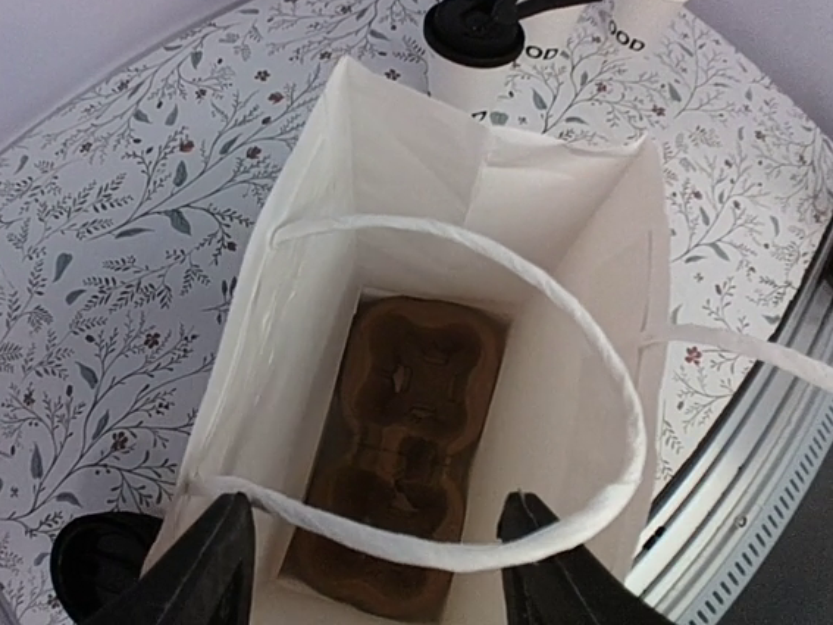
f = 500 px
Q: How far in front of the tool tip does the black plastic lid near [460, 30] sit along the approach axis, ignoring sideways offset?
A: 36.2cm
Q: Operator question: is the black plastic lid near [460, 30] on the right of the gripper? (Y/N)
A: Y
